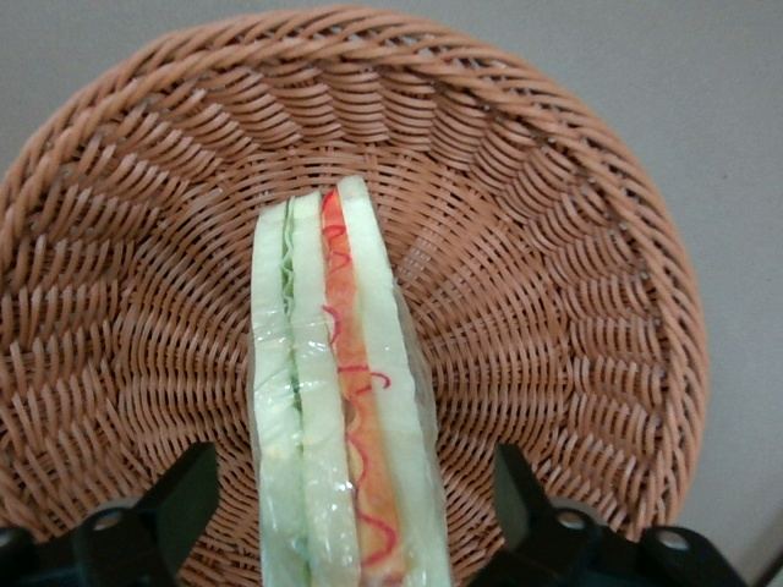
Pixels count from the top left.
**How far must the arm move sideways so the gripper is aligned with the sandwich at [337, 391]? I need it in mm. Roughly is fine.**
5 mm left

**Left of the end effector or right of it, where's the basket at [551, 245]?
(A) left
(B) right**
B

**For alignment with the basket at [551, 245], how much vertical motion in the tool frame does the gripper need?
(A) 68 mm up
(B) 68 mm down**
A

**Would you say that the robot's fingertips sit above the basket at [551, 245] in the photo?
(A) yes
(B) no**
B

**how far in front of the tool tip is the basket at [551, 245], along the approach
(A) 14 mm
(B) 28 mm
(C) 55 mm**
C

